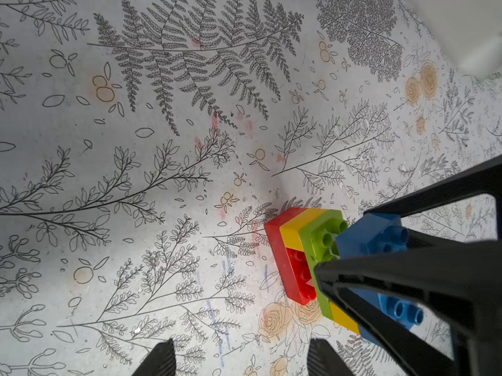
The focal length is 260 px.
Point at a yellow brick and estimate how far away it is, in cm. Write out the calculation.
Location: (288, 229)
Opposite edges: (287, 247), (309, 208)
Apparent span = sqrt((309 - 287)^2 + (247 - 208)^2) = 45 px
Actual span ≈ 3.2 cm
Depth = focal length * actual span / apparent span = 260 * 3.2 / 45 = 18.5 cm
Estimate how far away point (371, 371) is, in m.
0.28
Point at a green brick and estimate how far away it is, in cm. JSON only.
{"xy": [319, 233], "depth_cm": 16.6}
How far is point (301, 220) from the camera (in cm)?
18.1
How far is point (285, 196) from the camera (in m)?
0.21
